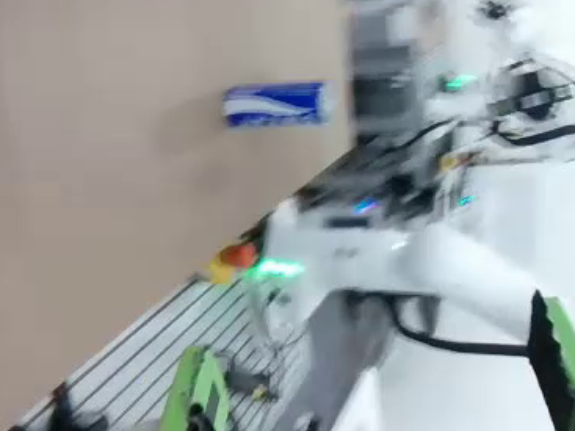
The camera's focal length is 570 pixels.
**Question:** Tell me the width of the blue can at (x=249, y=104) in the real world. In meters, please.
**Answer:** roughly 0.048 meters

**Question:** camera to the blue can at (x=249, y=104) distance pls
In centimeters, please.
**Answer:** roughly 68.0 centimeters

